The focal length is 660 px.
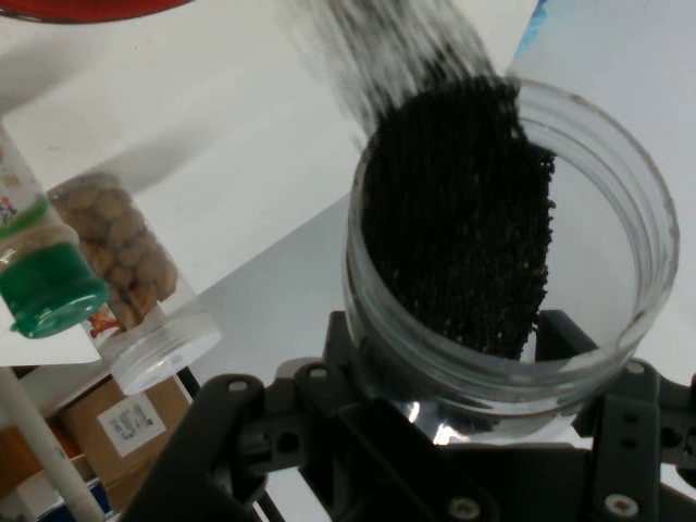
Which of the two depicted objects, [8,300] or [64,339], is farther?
[64,339]

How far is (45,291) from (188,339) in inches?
5.11

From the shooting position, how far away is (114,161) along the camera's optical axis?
0.394 metres

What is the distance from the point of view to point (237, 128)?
0.457 metres

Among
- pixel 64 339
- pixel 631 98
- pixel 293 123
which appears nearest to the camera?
pixel 293 123

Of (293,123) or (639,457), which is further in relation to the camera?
(293,123)

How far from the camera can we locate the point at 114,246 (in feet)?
1.252

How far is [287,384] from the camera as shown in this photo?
0.149 m

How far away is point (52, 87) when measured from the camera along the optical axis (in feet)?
0.997

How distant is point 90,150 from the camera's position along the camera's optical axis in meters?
0.369

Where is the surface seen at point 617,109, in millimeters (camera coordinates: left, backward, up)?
(-375, -929, 212)

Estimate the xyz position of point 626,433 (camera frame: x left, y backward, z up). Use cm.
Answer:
(-4.7, -11.3, -3.0)

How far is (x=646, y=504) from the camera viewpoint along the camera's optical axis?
0.313ft

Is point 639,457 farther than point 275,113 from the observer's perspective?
No

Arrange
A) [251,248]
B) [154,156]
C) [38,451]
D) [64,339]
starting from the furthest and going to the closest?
[38,451]
[251,248]
[64,339]
[154,156]

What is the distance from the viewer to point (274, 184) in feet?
1.985

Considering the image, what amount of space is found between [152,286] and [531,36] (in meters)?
0.719

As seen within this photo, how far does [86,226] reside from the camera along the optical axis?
1.249 ft

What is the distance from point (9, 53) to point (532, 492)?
26.4 cm

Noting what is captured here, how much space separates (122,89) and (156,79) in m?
0.019

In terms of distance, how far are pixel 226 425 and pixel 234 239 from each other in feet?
1.878

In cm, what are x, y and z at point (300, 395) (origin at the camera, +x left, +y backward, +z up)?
(1.0, -14.1, -2.9)

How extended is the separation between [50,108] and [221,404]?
0.792 feet
